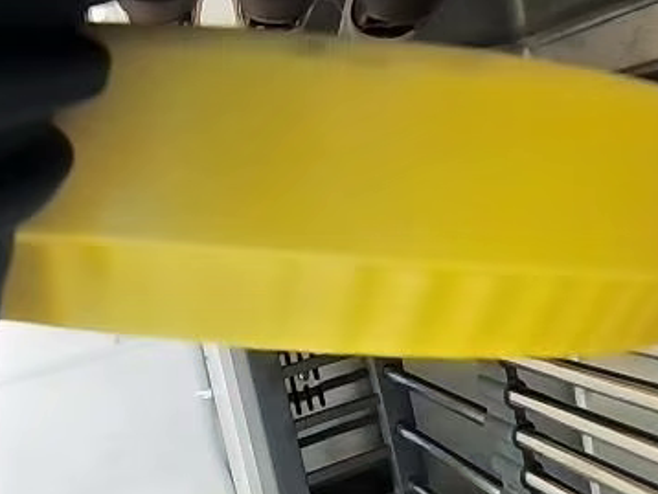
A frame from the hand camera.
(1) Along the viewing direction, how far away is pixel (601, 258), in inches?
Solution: Pixel (601, 258) sits about 3.8 in away.
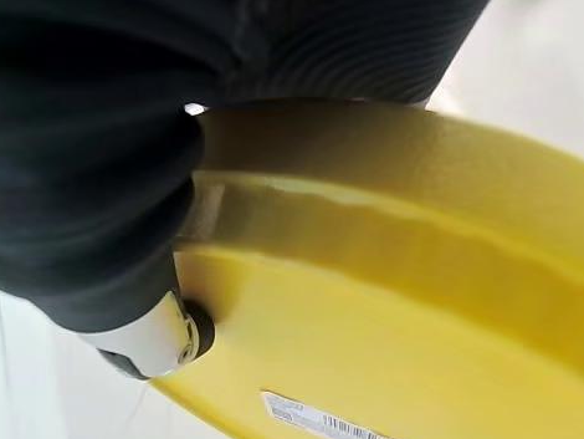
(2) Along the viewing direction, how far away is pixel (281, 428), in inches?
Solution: Pixel (281, 428) sits about 7.0 in away.
